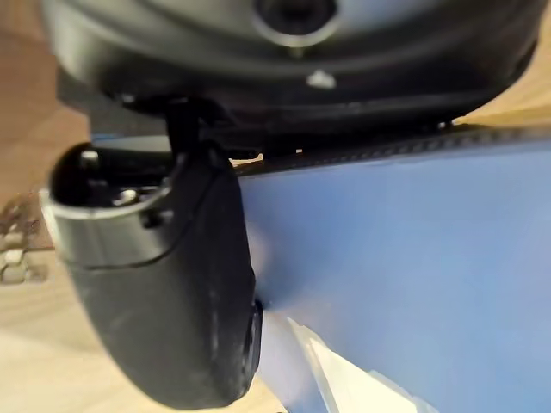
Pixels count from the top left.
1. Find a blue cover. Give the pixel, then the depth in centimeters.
[413, 259], 4.9 cm
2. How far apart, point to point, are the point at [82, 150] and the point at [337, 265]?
about 5.9 cm
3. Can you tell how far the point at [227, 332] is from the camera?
about 6.4 cm
